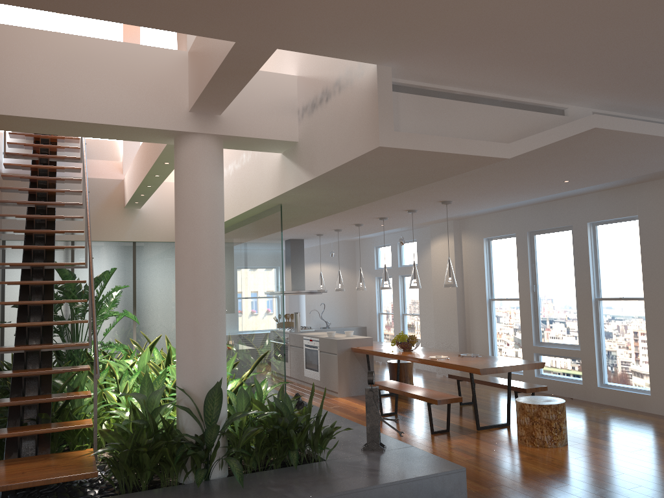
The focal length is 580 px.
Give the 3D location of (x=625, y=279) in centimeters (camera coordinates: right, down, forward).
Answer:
(366, 38, 717)

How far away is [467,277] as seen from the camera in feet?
32.1

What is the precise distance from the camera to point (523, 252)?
338 inches

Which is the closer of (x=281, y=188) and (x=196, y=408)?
(x=196, y=408)

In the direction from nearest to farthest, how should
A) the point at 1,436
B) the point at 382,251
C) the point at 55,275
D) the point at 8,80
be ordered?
the point at 8,80, the point at 1,436, the point at 55,275, the point at 382,251

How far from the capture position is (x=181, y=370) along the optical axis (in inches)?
145

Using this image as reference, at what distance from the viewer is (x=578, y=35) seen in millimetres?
2765

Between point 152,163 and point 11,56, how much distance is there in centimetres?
196

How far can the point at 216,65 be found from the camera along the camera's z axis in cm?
306

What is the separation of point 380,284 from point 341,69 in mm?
9462

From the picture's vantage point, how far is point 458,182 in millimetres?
5482

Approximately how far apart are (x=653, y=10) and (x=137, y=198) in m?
5.77

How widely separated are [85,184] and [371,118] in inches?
132

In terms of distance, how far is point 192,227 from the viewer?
371 cm

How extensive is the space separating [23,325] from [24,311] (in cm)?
33

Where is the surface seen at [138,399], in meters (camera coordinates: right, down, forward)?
(-1.23, 0.96, 3.66)

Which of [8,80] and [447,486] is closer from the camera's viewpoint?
[8,80]

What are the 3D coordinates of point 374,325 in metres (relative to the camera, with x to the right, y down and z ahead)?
(0.94, 1.68, 12.67)

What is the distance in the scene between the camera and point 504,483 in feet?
14.6

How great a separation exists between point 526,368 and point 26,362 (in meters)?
4.69

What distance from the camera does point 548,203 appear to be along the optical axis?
8168 mm

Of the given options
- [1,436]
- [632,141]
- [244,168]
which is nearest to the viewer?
[1,436]

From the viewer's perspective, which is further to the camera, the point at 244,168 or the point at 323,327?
the point at 323,327
